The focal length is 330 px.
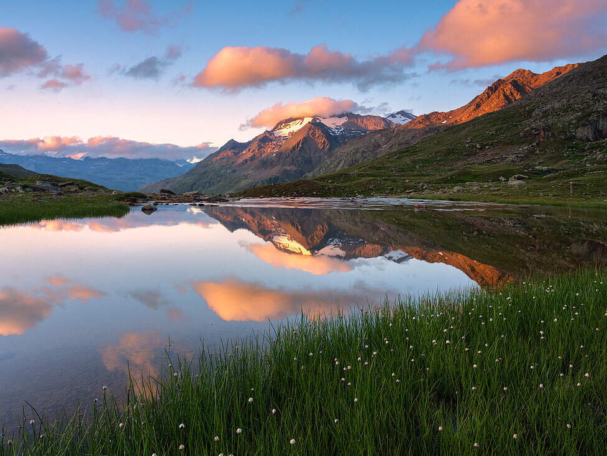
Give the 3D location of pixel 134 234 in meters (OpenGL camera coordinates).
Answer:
(-13.50, -0.56, -26.58)

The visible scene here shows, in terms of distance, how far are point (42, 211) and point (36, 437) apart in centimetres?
4365

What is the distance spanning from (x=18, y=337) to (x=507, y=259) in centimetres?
1989

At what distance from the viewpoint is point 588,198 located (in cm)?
6360

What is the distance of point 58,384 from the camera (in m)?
6.13

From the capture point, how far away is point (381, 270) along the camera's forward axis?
613 inches

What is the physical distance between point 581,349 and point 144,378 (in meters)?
8.38

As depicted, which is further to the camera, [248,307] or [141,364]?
[248,307]

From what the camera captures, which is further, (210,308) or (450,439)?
(210,308)

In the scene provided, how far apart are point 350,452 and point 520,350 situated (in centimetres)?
423

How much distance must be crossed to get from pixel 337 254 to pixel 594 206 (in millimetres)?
52541

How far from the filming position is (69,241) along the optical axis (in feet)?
74.2

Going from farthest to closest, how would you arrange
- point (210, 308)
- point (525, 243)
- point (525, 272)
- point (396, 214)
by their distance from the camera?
point (396, 214)
point (525, 243)
point (525, 272)
point (210, 308)

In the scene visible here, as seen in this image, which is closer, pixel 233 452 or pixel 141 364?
pixel 233 452

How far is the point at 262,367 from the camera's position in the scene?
587 centimetres

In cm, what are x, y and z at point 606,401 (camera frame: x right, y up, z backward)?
(450, -258, -495)

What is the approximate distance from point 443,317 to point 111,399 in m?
7.03

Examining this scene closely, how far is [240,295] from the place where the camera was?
11.8 meters

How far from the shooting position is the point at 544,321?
7.77 metres

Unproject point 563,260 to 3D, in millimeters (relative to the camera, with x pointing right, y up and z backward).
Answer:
(13140, -1675, -16858)

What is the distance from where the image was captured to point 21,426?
4.51 metres

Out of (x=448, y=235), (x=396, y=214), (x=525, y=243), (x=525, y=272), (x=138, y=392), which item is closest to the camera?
(x=138, y=392)

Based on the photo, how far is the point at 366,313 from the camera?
8151mm
